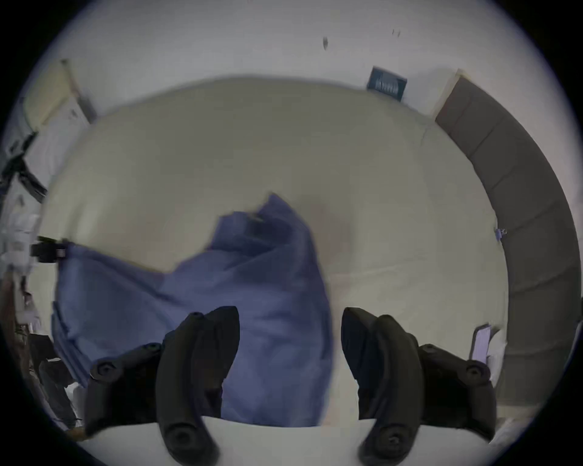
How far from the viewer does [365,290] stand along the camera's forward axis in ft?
0.672

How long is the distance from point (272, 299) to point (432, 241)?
281 mm

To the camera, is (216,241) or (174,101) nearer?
(216,241)

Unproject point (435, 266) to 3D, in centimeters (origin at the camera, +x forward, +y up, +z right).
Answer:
(22.0, -5.6, 24.2)

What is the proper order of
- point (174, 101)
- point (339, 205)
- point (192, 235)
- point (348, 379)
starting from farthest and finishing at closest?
point (174, 101) > point (339, 205) > point (192, 235) > point (348, 379)

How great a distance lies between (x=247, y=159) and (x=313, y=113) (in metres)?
0.236

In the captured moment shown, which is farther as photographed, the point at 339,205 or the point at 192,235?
the point at 339,205

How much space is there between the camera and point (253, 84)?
45.5cm

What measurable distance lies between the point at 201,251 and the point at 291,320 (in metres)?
0.145

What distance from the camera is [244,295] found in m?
0.188

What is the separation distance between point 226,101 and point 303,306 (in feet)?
1.806

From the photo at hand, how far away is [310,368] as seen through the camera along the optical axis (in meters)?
0.157

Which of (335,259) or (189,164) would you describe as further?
(189,164)

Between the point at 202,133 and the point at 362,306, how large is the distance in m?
0.443

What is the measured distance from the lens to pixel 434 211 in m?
0.262

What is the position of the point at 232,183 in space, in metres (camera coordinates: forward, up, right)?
(0.257, 0.080, -0.094)

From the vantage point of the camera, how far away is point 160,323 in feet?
0.556

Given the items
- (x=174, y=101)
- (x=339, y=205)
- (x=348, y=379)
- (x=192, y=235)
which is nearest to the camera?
(x=348, y=379)

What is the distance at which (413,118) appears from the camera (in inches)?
17.46

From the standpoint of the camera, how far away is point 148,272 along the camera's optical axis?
18.7cm

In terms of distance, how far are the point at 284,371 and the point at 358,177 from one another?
311 millimetres

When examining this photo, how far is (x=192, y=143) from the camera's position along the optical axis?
0.296 meters

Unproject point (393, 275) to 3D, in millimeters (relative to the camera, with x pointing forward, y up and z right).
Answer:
(213, -60, 145)
